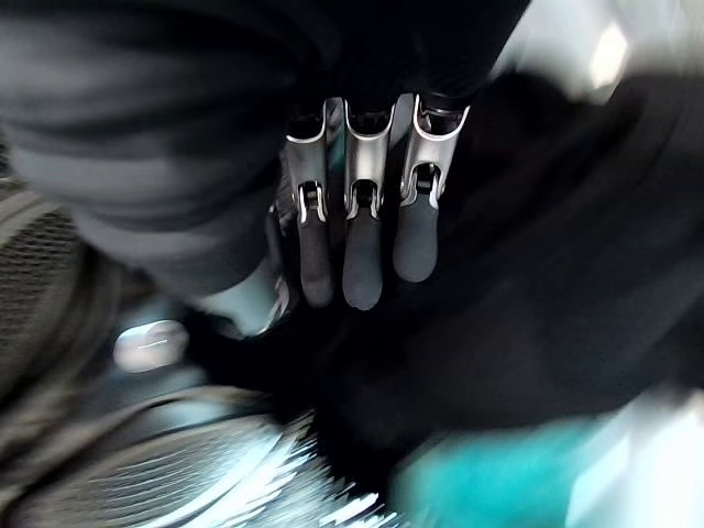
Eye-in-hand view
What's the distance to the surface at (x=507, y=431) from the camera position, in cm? 16.2 cm.
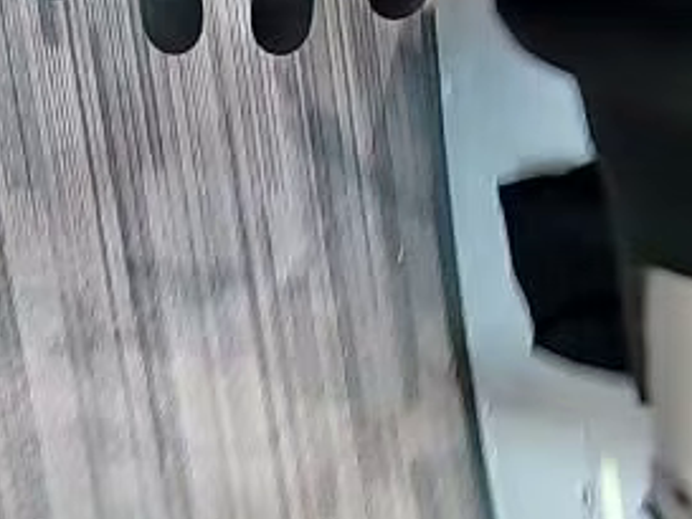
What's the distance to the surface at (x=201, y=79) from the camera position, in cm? 60.2 cm.
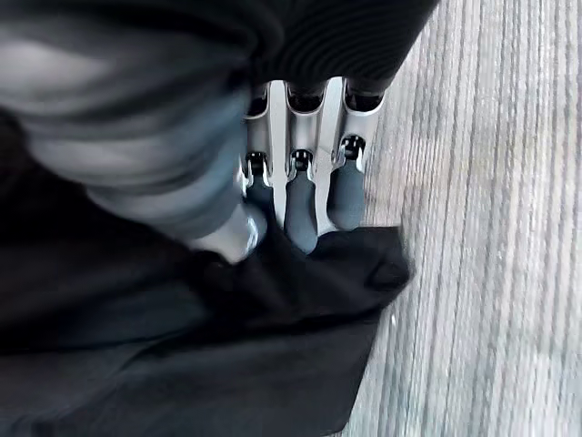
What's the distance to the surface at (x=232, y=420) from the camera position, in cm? 15.8 cm.
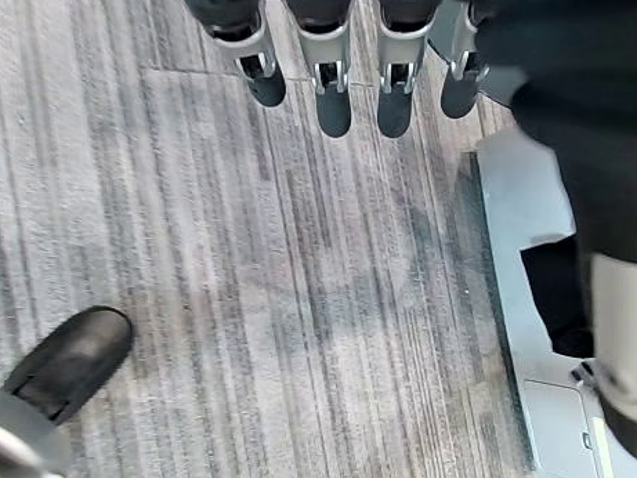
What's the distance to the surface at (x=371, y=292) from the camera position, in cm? 57.9 cm.
